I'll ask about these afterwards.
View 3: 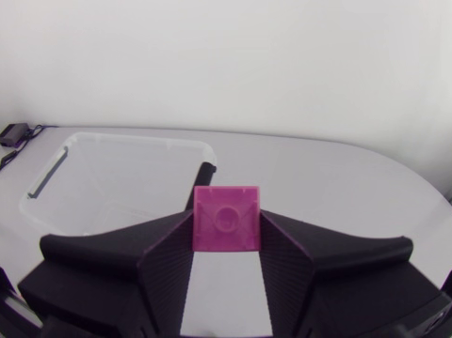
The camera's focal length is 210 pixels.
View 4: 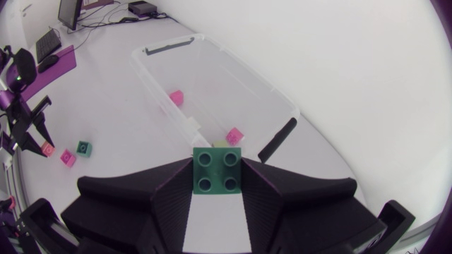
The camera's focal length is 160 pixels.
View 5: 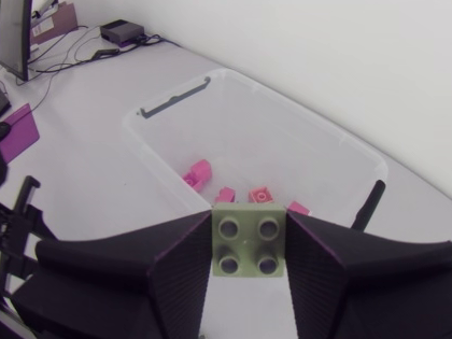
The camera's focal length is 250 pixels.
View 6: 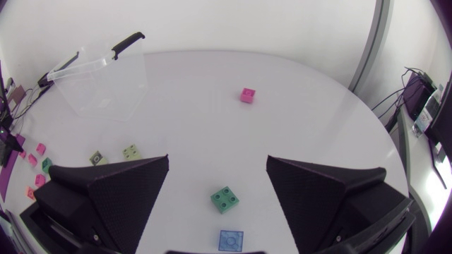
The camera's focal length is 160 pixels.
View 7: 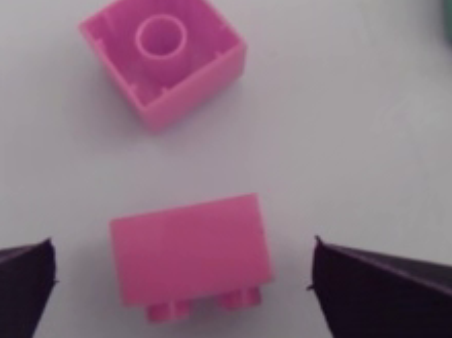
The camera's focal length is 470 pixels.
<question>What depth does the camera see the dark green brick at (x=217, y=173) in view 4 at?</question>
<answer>It's roughly 95 millimetres from the lens.</answer>
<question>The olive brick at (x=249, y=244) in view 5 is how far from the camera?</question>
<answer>Depth: 98 millimetres.</answer>
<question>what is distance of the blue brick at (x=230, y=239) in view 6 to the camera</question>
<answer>I'd say 172 millimetres.</answer>
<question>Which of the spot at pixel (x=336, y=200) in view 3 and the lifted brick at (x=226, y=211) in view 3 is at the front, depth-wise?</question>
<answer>Should be the lifted brick at (x=226, y=211) in view 3.</answer>
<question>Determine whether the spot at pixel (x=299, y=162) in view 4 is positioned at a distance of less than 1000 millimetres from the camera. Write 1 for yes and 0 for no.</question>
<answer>1</answer>
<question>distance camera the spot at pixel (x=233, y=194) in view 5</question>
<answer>I'd say 389 millimetres.</answer>
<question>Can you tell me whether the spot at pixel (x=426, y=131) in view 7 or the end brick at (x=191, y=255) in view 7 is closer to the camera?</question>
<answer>the end brick at (x=191, y=255) in view 7</answer>
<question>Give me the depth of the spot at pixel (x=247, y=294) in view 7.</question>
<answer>Roughly 98 millimetres from the viewpoint.</answer>
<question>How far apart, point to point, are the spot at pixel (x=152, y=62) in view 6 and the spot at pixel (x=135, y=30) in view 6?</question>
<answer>I'd say 205 millimetres.</answer>
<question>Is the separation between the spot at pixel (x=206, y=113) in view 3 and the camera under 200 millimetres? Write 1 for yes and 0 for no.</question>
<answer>0</answer>
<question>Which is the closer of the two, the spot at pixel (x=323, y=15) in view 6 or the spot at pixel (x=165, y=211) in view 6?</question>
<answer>It's the spot at pixel (x=165, y=211) in view 6.</answer>
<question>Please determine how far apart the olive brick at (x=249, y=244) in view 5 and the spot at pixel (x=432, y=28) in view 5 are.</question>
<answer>roughly 490 millimetres</answer>
